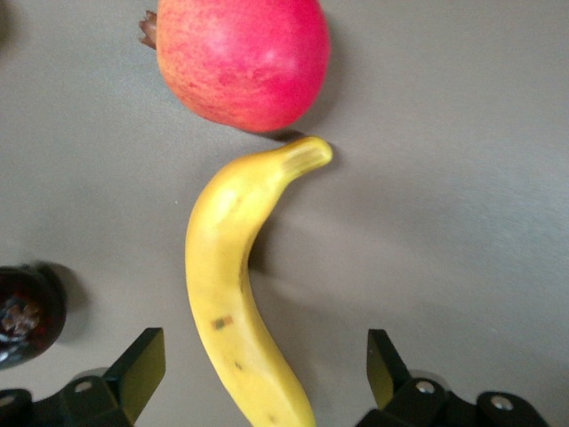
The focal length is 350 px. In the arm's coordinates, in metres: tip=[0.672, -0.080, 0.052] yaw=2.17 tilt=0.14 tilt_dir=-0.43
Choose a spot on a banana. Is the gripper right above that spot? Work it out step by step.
Banana: pixel (233, 276)
Where the gripper would land: (282, 299)
Offset right in the picture: about -0.022 m
Offset up in the picture: about 0.027 m
Picture right, in the arm's axes = (cos(yaw), sin(yaw)) = (cos(2.17), sin(2.17)) = (-0.564, 0.826)
Picture up, in the arm's axes = (-sin(yaw), cos(yaw)) = (-0.826, -0.564)
Move = offset right * picture right + offset up * picture up = -0.022 * (-0.564, 0.826) + 0.027 * (-0.826, -0.564) = (-0.010, -0.033) m
New position = tip + move = (0.672, -0.080) + (-0.010, -0.033) = (0.662, -0.113) m
Distance to move = sqrt((-0.010)^2 + (-0.033)^2) = 0.034 m
Lined up (within 0.02 m)? 0.034 >= 0.02, so no
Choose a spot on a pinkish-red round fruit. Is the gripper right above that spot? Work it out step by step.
Pinkish-red round fruit: pixel (240, 58)
Where the gripper would land: (282, 299)
Offset right in the picture: about -0.003 m
Offset up in the picture: about 0.127 m
Picture right, in the arm's axes = (cos(yaw), sin(yaw)) = (cos(2.17), sin(2.17)) = (-0.564, 0.826)
Picture up, in the arm's axes = (-sin(yaw), cos(yaw)) = (-0.826, -0.564)
Move = offset right * picture right + offset up * picture up = -0.003 * (-0.564, 0.826) + 0.127 * (-0.826, -0.564) = (-0.103, -0.074) m
New position = tip + move = (0.672, -0.080) + (-0.103, -0.074) = (0.569, -0.154) m
Distance to move = sqrt((-0.103)^2 + (-0.074)^2) = 0.127 m
Lined up (within 0.02 m)? 0.127 >= 0.02, so no
